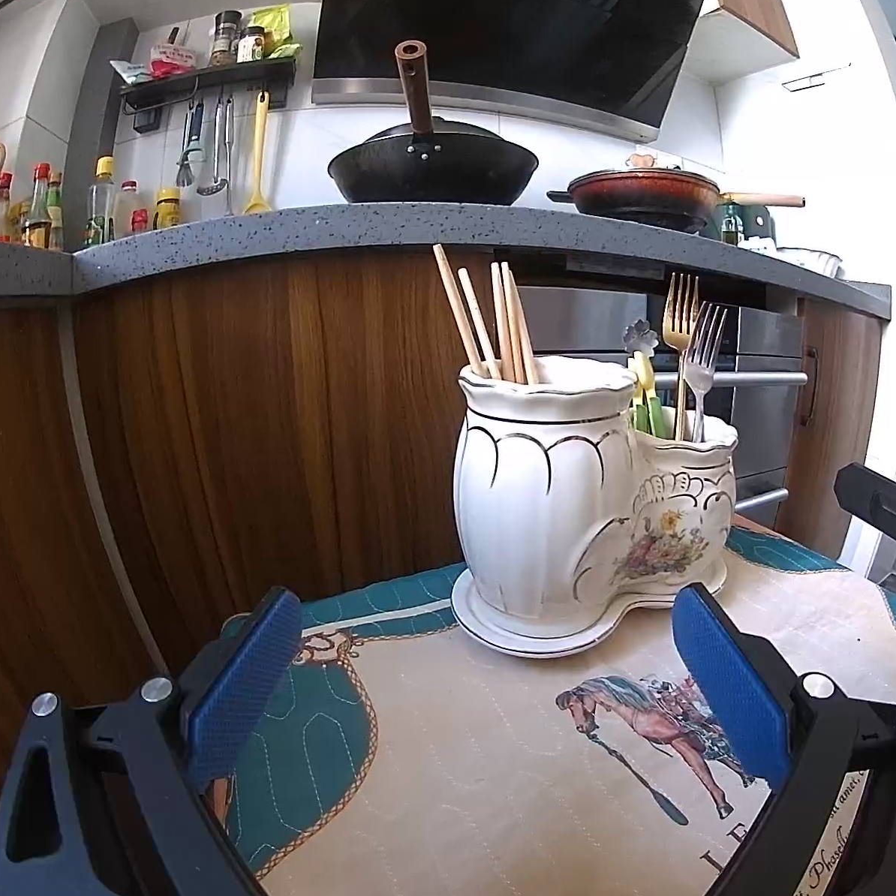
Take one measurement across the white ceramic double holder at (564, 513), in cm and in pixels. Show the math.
Physical span ≈ 15.0 cm
Edge pixels: (585, 649), (601, 362)
Span in pixels = √((601 - 585)² + (649 - 362)²) = 287 px
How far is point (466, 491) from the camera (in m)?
0.215
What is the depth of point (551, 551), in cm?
20.0
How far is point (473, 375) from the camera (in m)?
0.205
